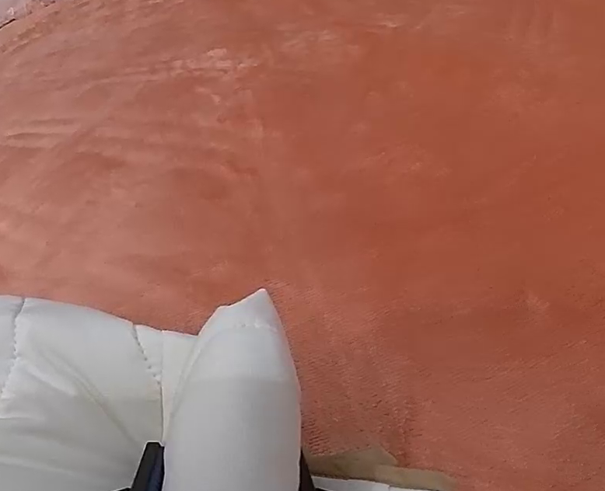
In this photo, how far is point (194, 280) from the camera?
0.177 metres

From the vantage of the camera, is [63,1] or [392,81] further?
[63,1]

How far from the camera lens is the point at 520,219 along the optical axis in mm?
172

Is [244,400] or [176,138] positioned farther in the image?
[176,138]

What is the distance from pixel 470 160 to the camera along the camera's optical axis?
0.202 metres

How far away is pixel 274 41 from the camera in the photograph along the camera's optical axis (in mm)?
341

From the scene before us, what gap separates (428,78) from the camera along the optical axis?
0.262m

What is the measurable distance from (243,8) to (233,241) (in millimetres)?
333

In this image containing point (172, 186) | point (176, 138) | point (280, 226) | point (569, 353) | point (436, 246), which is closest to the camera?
point (569, 353)

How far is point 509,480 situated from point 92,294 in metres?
0.167

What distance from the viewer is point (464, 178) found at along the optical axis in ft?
0.635

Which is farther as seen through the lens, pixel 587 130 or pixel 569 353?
pixel 587 130

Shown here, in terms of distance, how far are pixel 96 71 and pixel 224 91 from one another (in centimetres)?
18.5

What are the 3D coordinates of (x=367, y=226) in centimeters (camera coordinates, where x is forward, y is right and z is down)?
(18.2, 2.5, -0.8)

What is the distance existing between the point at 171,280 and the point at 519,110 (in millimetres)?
193

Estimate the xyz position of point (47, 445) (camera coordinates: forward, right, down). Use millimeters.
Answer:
(99, -63, 49)

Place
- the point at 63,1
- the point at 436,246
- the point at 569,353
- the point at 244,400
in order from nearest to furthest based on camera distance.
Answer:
the point at 244,400, the point at 569,353, the point at 436,246, the point at 63,1

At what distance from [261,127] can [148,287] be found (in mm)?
112

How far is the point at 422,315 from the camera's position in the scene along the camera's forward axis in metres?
0.149

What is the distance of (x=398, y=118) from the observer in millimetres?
234

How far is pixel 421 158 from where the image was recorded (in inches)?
8.16

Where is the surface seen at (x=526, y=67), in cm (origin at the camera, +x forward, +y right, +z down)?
(26.3, 14.1, -11.6)

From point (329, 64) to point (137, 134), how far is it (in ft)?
0.419
